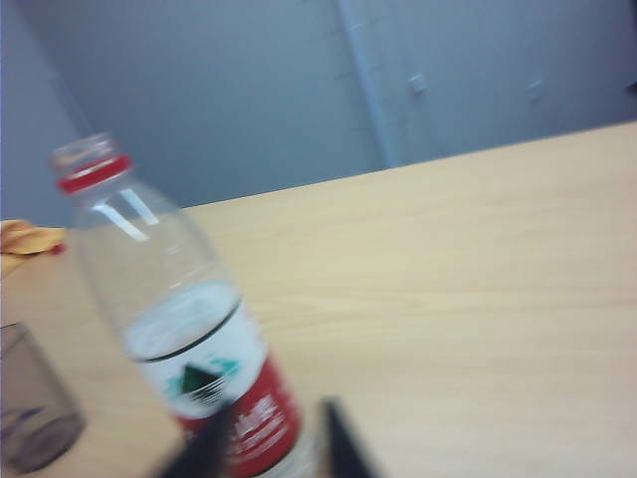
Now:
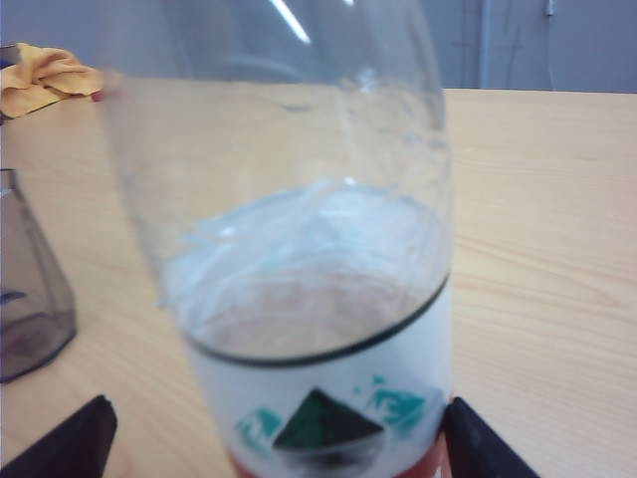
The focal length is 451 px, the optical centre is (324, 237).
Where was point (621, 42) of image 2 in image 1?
[482, 99]
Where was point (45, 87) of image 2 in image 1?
[9, 254]
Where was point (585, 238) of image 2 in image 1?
[407, 271]
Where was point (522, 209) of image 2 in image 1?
[372, 262]
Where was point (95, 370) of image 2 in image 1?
[102, 442]
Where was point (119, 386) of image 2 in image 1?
[121, 445]
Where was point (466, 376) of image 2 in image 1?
[332, 372]
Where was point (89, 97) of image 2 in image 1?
[48, 252]
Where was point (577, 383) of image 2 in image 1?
[391, 357]
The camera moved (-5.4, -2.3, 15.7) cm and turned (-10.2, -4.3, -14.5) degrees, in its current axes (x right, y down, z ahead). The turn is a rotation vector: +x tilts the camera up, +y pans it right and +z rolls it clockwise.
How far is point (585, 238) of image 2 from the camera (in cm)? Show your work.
Same point in image 1: (407, 271)
Lens distortion: small
With the camera's turn undone = (407, 271) rotated by (10.2, 4.3, 14.5) degrees = (441, 216)
Disparity in x = 441 - 585 = -144 px
Pixels from centre = 441 - 324 = 117 px
Depth = (focal length * move right - pixels from centre * move ahead) / disparity = (451 * (-5.4) - 117 * 15.7) / (-144) = (-2435.4 - 1836.9) / (-144) = -4272.3 / (-144) = 29.7 cm
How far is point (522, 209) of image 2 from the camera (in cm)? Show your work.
Same point in image 1: (372, 262)
Lens distortion: small
With the camera's turn undone = (372, 262) rotated by (10.2, 4.3, 14.5) degrees = (409, 198)
Disparity in x = 409 - 522 = -113 px
Pixels from centre = 409 - 324 = 85 px
Depth = (focal length * move right - pixels from centre * move ahead) / disparity = (451 * (-5.4) - 85 * 15.7) / (-113) = (-2435.4 - 1334.5) / (-113) = -3769.9 / (-113) = 33.4 cm
